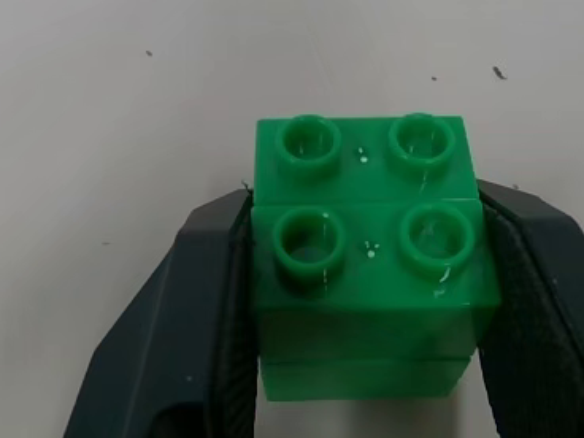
the small green studded plastic cube at (367, 251) to point (16, 370) straight line: 68 mm
nearest pick (the small green studded plastic cube at (367, 251), point (341, 59)): The small green studded plastic cube at (367, 251)
viewer distance to point (341, 259): 80 mm
Distance (point (432, 327), point (321, 424)): 28 mm
camera-to-point (432, 327) distance: 84 mm
Distance (point (341, 59), point (580, 286)): 99 mm
farther from camera (point (502, 80) vs point (16, 370)): Point (502, 80)
